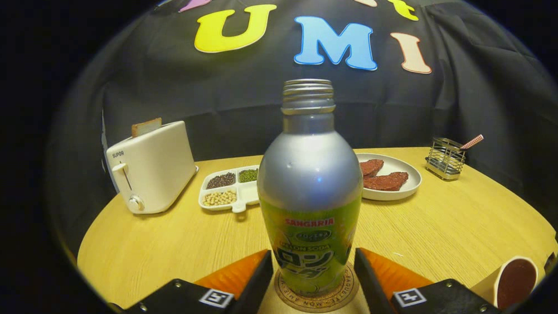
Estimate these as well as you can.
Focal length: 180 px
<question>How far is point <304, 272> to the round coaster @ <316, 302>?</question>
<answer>Roughly 57 mm.</answer>
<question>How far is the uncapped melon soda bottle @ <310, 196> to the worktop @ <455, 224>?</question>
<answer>Roughly 289 mm.</answer>
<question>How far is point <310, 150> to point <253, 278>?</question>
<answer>Roughly 95 mm.</answer>
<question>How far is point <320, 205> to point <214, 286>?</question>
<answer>Roughly 86 mm.</answer>
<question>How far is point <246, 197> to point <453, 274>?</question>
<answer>Roughly 339 mm.</answer>
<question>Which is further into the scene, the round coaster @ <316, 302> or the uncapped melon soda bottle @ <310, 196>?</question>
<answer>The round coaster is the more distant one.</answer>
